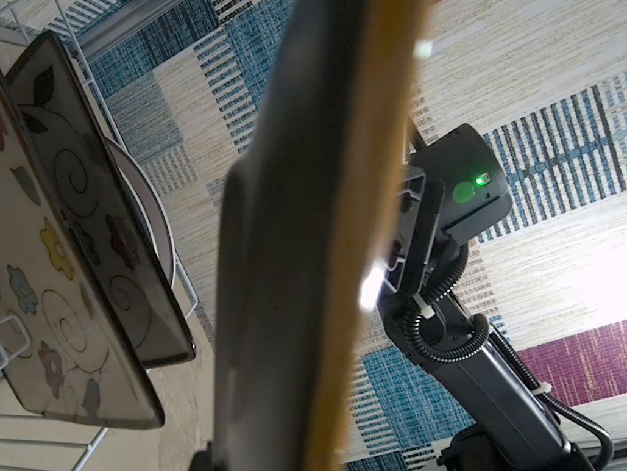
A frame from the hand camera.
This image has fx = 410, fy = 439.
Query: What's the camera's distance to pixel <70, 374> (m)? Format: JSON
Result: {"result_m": 0.249}
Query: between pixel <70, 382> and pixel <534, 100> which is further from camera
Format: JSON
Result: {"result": "pixel <534, 100>"}
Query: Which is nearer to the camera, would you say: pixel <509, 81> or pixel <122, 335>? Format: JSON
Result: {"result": "pixel <122, 335>"}
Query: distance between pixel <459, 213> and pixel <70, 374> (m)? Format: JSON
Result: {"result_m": 0.296}
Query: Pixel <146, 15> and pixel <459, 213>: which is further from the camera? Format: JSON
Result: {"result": "pixel <146, 15>"}
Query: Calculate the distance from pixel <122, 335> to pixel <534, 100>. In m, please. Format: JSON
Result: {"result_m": 0.706}
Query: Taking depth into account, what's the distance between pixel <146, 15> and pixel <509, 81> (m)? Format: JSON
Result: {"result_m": 0.601}
